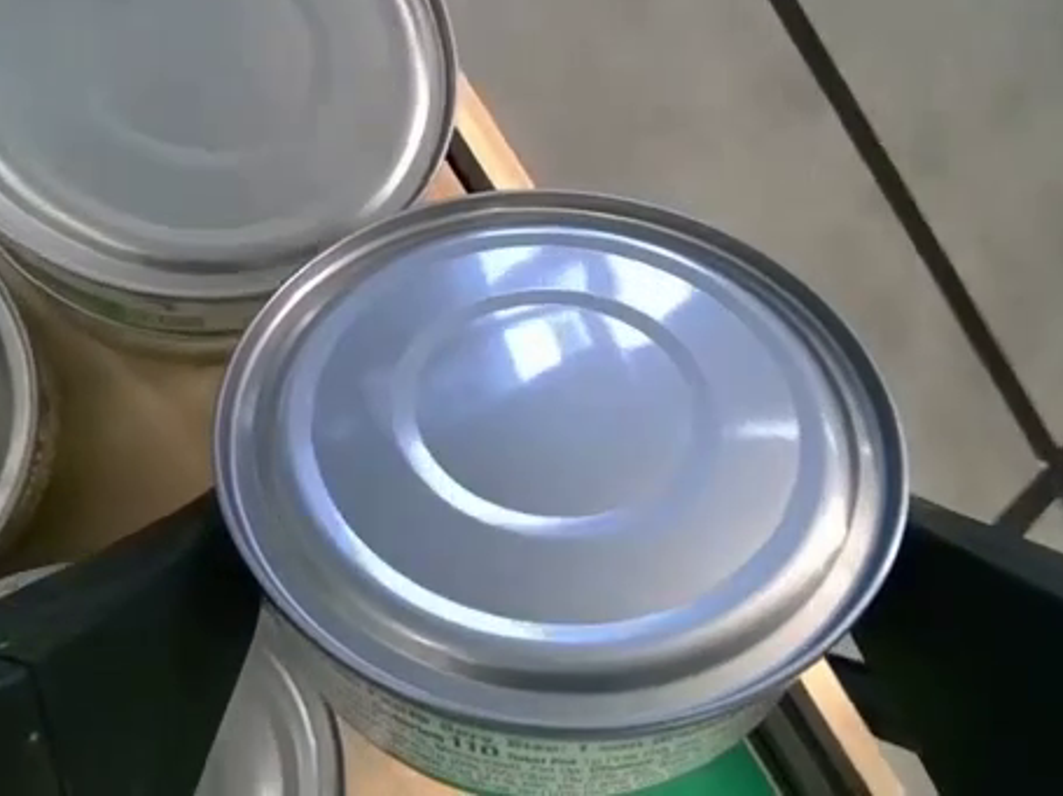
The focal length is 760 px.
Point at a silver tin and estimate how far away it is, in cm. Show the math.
Position in the image: (559, 482)
Edge pixels: (223, 493), (905, 493)
Size in the image = 905 - 223 = 682 px
Physical size ~ 7.9 cm
Distance from the camera = focal length * physical size / size in the image = 760 * 7.9 / 682 = 8.8 cm
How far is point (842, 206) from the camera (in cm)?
146.3
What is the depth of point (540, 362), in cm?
9.5
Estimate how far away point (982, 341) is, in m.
1.546
